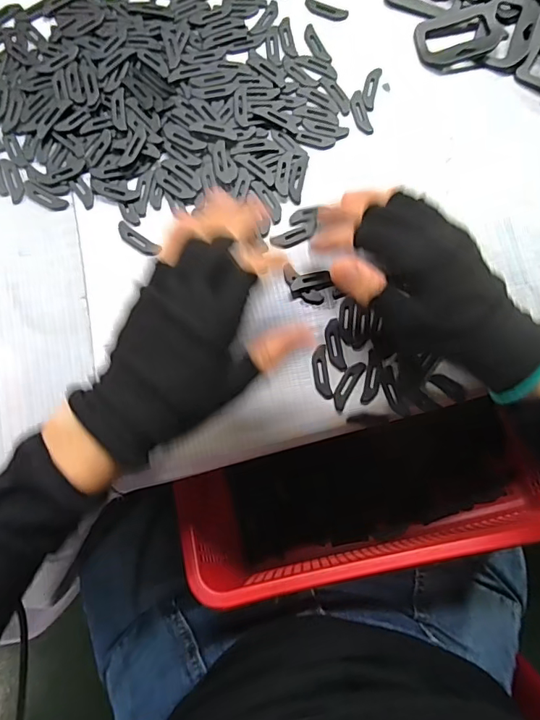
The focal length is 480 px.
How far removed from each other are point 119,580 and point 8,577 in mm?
221

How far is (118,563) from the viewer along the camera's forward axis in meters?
0.462

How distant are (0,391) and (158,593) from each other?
0.808ft

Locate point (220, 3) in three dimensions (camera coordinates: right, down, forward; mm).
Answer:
(-39, -282, 370)

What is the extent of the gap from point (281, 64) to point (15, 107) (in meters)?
0.203

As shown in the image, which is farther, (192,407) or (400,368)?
(400,368)

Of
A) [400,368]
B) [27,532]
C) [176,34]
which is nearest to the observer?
[27,532]

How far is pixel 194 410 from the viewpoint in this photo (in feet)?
0.836

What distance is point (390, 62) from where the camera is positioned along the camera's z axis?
0.362 meters

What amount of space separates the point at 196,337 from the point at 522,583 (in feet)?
1.388

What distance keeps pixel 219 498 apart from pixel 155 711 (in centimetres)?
16.9

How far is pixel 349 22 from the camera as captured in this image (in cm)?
36.8

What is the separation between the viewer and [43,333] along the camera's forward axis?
325 millimetres

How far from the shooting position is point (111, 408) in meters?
0.247

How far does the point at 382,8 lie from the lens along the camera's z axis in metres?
0.369

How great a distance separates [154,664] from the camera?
1.358ft

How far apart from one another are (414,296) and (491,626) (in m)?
0.339

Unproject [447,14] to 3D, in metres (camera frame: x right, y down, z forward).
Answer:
(0.138, -0.270, 0.363)

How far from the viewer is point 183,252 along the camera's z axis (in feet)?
0.903

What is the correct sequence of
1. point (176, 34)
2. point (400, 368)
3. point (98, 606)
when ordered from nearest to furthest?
point (400, 368), point (176, 34), point (98, 606)

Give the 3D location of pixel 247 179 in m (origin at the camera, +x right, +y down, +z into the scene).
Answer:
(-0.016, -0.131, 0.341)

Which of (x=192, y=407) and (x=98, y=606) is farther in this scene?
(x=98, y=606)
